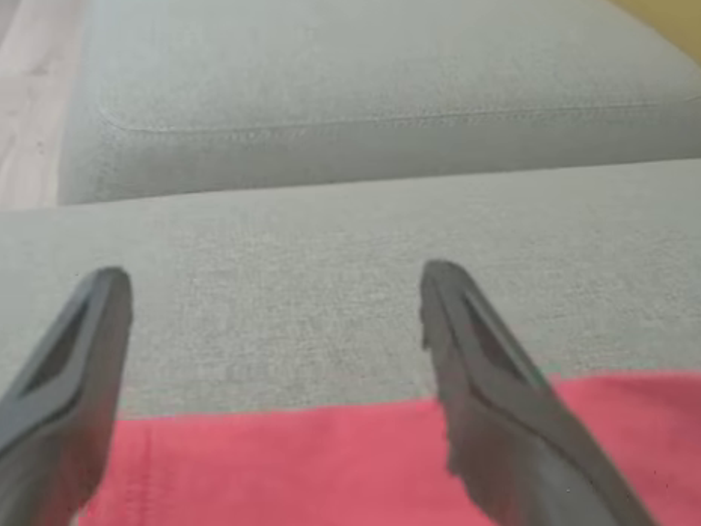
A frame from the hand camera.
What distance separates the surface at (264,290) from the camera, in cm? 31.7 centimetres
What distance separates the surface at (288,431) from the camera, in cm? 23.3 centimetres
What distance separates the surface at (513,413) from the camera, in cm? 8.1 centimetres
What distance separates the surface at (18,338) from the camera, in cm? 28.5 centimetres
